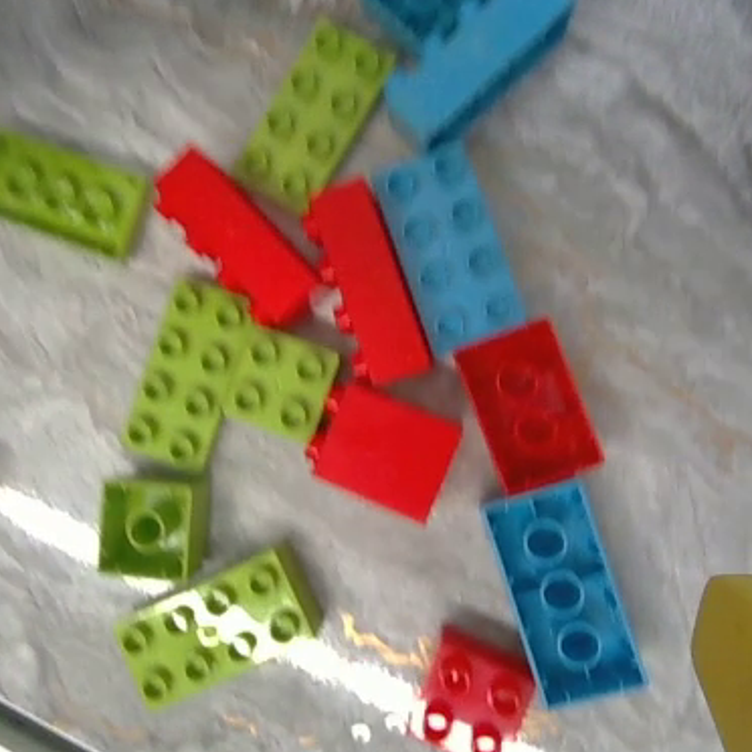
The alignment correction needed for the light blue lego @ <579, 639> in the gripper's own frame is 3 in to the right and 5 in down.
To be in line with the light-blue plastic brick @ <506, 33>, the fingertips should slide 2 in to the right.
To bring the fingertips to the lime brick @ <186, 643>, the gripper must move 2 in to the left, 5 in down and 5 in forward.
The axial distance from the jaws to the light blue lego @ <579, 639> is 4 in.
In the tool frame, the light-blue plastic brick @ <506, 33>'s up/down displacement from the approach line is 2 in up.
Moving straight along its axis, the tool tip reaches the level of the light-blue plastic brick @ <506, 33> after 7 in.
